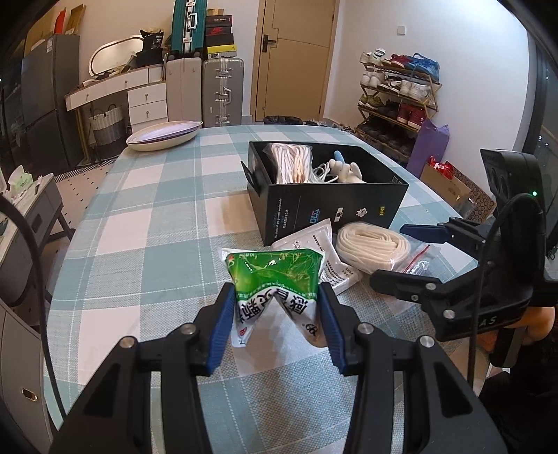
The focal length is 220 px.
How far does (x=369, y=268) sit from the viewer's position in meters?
0.176

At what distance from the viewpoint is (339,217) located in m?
0.227

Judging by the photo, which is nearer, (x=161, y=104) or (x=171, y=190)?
(x=171, y=190)

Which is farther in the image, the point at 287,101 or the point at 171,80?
the point at 287,101

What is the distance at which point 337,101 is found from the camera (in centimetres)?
213.6

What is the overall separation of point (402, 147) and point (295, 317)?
164.7 cm

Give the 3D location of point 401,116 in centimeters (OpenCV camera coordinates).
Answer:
(89.6, -83.9, 120.2)

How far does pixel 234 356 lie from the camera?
0.139 m

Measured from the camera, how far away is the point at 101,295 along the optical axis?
0.151 m

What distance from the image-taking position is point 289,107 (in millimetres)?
2244

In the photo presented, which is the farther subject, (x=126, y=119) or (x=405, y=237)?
(x=126, y=119)

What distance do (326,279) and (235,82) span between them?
1835 millimetres

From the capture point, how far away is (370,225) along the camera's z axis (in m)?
0.217

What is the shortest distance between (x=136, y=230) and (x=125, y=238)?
0.060 ft

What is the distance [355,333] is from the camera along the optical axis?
0.075 m

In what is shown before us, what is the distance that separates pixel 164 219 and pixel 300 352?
21.5 cm

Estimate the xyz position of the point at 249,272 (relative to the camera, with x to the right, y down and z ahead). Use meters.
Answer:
(-0.017, 0.023, 0.122)

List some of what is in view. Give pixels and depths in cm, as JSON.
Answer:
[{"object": "shoe rack", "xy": [398, 101], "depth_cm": 127.3}]
